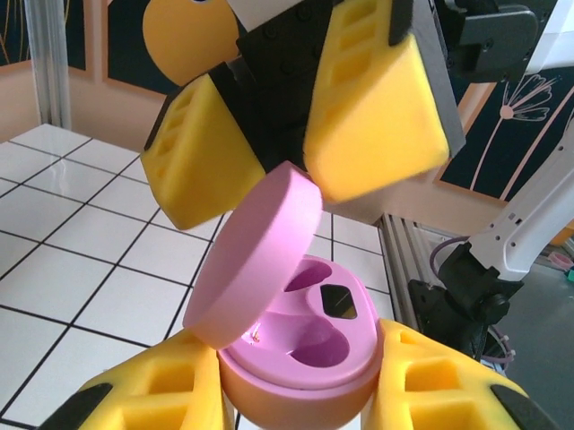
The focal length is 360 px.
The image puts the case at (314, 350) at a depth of 8.3cm.
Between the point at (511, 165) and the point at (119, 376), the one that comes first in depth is the point at (119, 376).
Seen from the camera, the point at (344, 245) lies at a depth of 65.1cm.
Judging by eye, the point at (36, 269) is 42.5cm from the camera.
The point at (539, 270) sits 78.1cm from the camera.
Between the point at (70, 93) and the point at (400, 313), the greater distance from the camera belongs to the point at (70, 93).
